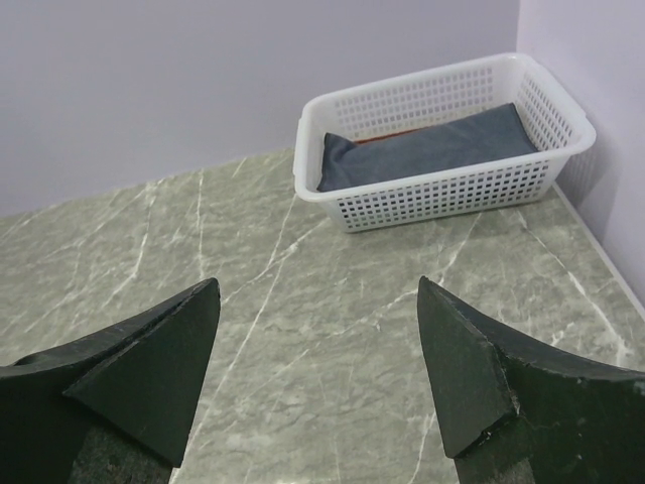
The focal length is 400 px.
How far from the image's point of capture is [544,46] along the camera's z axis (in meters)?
0.559

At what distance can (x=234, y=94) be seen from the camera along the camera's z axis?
697 mm

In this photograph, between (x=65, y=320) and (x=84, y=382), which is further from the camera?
(x=65, y=320)

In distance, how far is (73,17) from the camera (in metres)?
0.604

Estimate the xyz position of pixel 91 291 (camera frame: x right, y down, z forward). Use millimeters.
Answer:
(-378, 81, 620)

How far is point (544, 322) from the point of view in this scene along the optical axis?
0.407m

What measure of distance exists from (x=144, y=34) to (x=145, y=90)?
95mm

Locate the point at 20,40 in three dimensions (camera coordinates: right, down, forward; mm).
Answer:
(-495, -318, 626)

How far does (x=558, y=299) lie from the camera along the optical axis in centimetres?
42.0

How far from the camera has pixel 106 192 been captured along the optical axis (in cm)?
82.6

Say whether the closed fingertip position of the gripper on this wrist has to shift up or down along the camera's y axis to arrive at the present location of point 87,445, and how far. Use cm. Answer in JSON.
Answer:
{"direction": "down", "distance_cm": 1.8}

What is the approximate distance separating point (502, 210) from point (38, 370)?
540 millimetres

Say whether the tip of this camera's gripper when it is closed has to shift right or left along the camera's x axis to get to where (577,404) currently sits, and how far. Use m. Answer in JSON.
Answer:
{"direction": "right", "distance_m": 0.038}

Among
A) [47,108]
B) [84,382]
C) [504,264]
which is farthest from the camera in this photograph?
[47,108]

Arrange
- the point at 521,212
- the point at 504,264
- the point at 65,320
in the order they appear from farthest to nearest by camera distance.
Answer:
the point at 65,320, the point at 521,212, the point at 504,264

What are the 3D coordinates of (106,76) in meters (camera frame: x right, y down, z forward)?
(-0.382, -0.279, 0.667)

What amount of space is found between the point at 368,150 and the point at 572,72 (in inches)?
11.21

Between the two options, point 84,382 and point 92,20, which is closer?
point 84,382

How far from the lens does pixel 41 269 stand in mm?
695

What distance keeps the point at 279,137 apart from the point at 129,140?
28.9 cm

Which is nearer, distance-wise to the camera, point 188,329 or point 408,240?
point 188,329

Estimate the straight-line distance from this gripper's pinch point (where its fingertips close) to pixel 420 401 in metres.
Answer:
0.289

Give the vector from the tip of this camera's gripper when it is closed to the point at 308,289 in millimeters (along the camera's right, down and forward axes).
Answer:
(-23, 46, 365)

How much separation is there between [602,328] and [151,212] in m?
0.705

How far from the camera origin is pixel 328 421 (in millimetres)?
394

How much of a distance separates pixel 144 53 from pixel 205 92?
108mm

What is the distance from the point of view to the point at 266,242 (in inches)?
23.47
